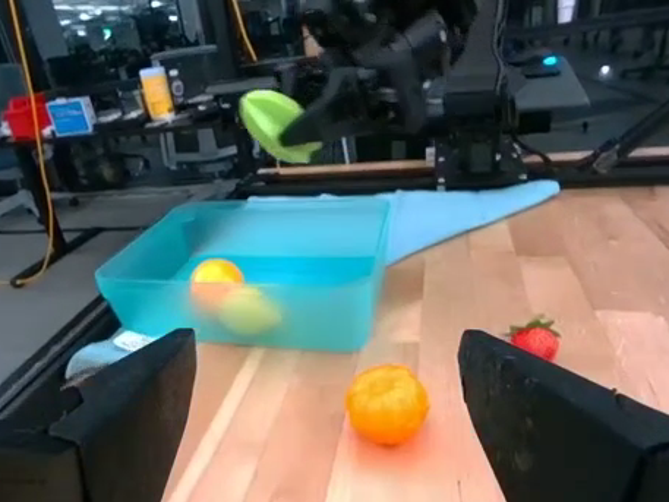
Operator: Always grabbing the rightmost remaining item in view, which of the strawberry at (535, 337) or the orange ball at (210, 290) gets picked second?
Robot: the orange ball
Operator: To slide the orange ball toward the centre of the photo, which side of it should you push on, right or left?
Robot: left
Operator: In the camera image, is it false that the strawberry at (535, 337) isn't on the orange fruit at (388, 397)'s left?
Robot: no
